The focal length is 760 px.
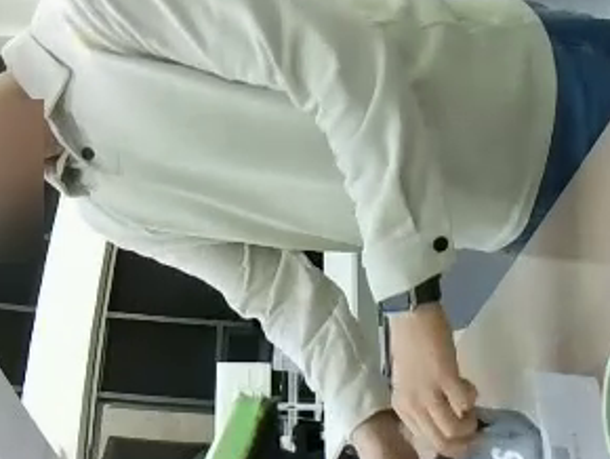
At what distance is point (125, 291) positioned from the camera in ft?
19.522

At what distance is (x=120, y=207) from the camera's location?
939 millimetres

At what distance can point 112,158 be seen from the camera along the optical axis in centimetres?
88.4

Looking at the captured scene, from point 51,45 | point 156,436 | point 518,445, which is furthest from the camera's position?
point 156,436

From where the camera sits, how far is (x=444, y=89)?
2.786 ft

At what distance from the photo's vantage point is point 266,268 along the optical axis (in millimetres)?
996

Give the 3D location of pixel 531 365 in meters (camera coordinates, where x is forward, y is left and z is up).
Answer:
(0.866, -0.266, -0.165)

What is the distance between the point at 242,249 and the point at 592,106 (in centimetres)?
48.6

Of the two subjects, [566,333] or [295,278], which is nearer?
[566,333]

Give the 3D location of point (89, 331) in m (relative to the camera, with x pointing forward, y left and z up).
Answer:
(5.751, 1.695, -0.796)

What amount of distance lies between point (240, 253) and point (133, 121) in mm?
243

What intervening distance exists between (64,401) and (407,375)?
539.1 centimetres

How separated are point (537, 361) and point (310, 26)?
45.9 centimetres

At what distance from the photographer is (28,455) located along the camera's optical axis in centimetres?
443.6

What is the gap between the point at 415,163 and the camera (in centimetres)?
74.7

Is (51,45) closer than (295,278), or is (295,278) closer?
(51,45)

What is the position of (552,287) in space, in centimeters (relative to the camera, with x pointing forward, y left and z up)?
(82.4, -27.8, -6.8)

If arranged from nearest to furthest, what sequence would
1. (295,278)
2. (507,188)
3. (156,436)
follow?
(507,188)
(295,278)
(156,436)

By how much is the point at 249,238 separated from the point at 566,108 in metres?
0.431

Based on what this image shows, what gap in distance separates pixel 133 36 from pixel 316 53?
20.5 centimetres

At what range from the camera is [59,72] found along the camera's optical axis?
0.832 m

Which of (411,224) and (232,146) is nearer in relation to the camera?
(411,224)

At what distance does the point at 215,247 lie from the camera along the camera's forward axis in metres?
0.998
